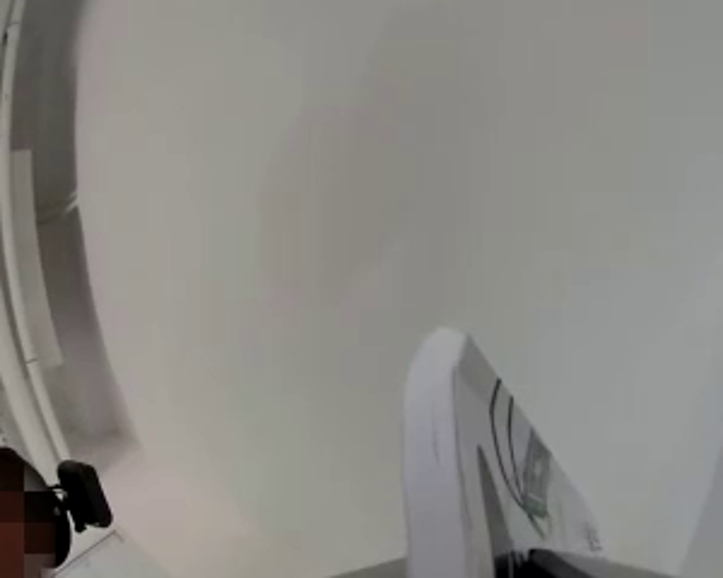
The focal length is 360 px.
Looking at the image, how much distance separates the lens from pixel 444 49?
0.388m

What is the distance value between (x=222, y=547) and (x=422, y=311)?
2.959 feet

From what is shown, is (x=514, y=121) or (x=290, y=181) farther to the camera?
(x=290, y=181)

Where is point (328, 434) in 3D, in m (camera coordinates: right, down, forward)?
(-0.066, 0.246, 0.618)

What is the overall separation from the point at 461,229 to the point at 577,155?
148 millimetres

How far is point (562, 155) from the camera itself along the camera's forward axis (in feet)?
1.082

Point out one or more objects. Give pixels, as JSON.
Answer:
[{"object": "white book", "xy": [459, 567]}]

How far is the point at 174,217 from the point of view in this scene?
0.757 metres

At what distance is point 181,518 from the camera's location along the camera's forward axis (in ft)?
3.182

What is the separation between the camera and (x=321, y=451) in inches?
25.10

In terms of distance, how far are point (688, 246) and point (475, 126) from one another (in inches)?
10.00

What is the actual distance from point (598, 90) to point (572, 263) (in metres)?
0.179

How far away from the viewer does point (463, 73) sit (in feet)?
1.246

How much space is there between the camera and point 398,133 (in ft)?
1.435

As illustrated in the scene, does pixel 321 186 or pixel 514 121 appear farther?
pixel 321 186

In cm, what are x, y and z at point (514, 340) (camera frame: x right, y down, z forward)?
(17.3, 5.6, 39.1)

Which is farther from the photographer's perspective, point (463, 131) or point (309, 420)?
point (309, 420)

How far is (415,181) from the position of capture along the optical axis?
17.10 inches
